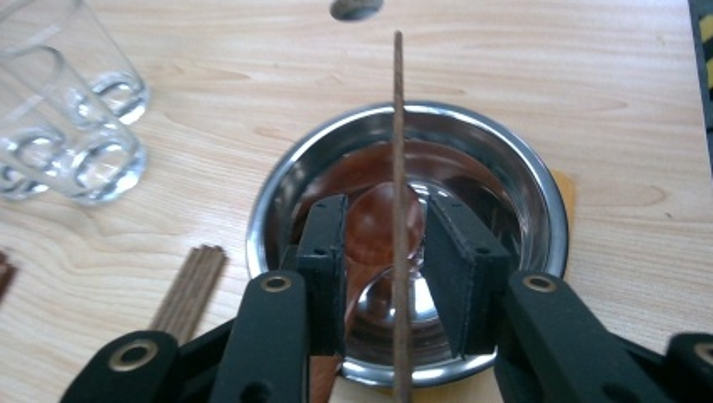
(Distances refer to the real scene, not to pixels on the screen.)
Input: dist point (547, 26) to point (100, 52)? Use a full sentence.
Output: distance from point (547, 26) to point (100, 52) is roughly 0.338 meters
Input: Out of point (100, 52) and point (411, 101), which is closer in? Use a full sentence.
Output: Comparing point (100, 52) and point (411, 101), the smaller distance from the camera belongs to point (411, 101).
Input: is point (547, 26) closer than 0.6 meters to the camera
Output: yes
